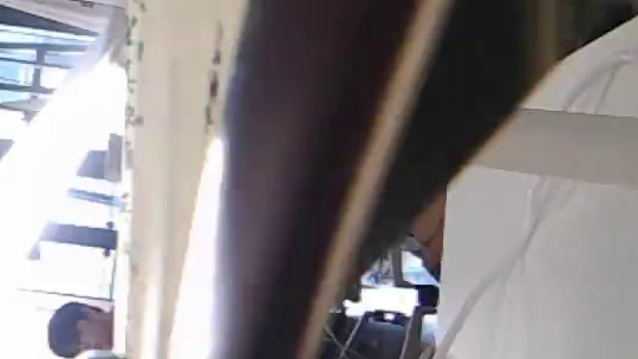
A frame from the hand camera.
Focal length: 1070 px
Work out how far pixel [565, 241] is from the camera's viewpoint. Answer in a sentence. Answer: The z-distance from the camera to pixel [565, 241] is 30.4 in.
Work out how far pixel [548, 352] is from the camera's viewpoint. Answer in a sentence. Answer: The z-distance from the camera to pixel [548, 352] is 30.5 in.
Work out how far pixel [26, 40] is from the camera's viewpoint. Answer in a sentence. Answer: The z-distance from the camera to pixel [26, 40] is 223.8 in.
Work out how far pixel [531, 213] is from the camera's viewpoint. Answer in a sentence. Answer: The z-distance from the camera to pixel [531, 213] is 32.8 in.
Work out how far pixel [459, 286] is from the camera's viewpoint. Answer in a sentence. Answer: The z-distance from the camera to pixel [459, 286] is 38.2 in.
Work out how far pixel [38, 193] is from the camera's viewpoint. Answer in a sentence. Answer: The z-distance from the camera to pixel [38, 193] is 14.0 in.
